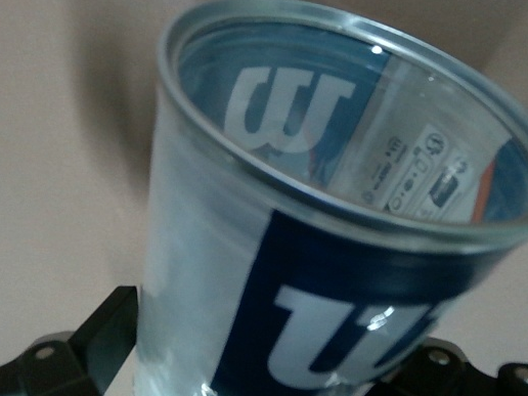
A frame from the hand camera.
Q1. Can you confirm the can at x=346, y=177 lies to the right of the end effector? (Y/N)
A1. Y

